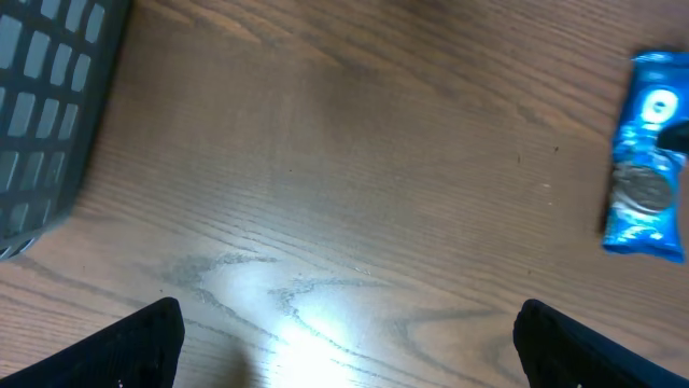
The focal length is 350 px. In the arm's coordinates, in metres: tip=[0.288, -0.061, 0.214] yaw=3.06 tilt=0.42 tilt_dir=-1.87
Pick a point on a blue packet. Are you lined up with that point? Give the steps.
Blue packet: pixel (642, 232)
Spot straight below the gripper: (322, 219)
Error right in the picture: about 0.304 m
Error up in the picture: about -0.012 m
Picture right, in the arm's axes = (cos(yaw), sin(yaw)) = (cos(3.06), sin(3.06)) = (-0.997, 0.082)
Picture up, in the arm's axes = (-sin(yaw), cos(yaw)) = (-0.082, -0.997)
Move = error right * picture right + error up * picture up = 0.304 * (-0.997, 0.082) + (-0.012) * (-0.082, -0.997) = (-0.302, 0.037) m
Goal = tip + move = (0.288, -0.061) + (-0.302, 0.037) = (-0.014, -0.024) m
Distance to move = sqrt((-0.302)^2 + 0.037^2) = 0.304 m
Lined up (within 0.02 m)? 0.304 >= 0.02, so no
